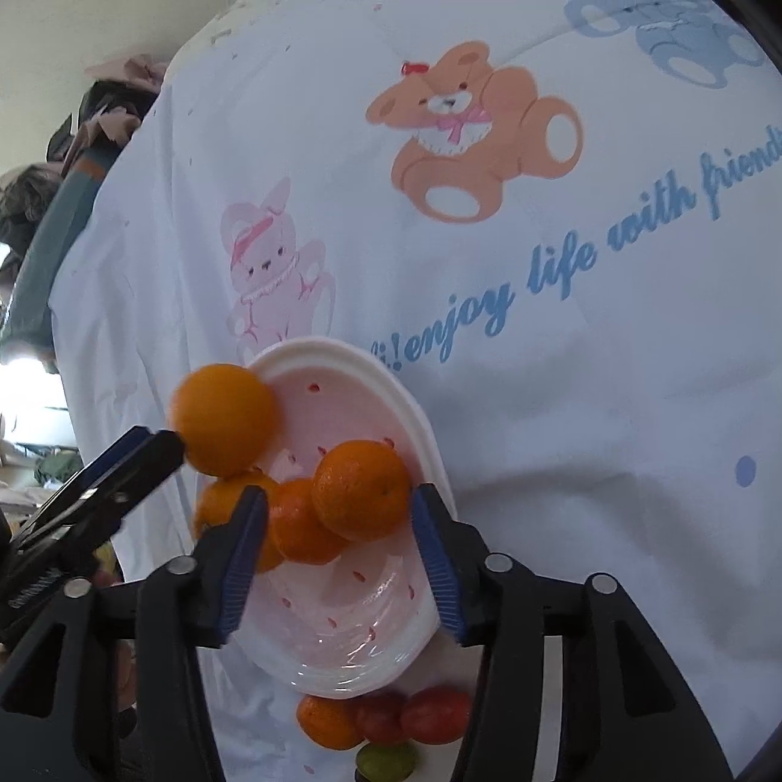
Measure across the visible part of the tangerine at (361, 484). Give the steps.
True size ≈ 4.5 cm
Endpoints: (361, 440), (361, 541)
Size in the image = 541 - 440 = 101 px
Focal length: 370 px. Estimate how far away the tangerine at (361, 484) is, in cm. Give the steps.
Distance = focal length * true size / size in the image = 370 * 4.5 / 101 = 16.5 cm
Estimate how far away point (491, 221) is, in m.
0.137
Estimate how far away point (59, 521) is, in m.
0.110
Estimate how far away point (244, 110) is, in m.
0.295
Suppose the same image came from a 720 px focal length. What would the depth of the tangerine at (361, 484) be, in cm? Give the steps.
Distance = focal length * true size / size in the image = 720 * 4.5 / 101 = 32.1 cm
